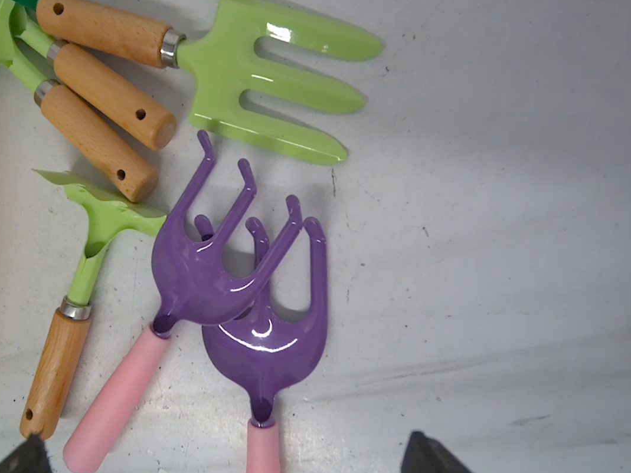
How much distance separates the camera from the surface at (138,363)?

22 cm

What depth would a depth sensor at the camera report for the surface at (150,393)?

24 cm

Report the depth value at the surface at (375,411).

23 cm

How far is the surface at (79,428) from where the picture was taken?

22 cm

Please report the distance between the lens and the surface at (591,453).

22 cm

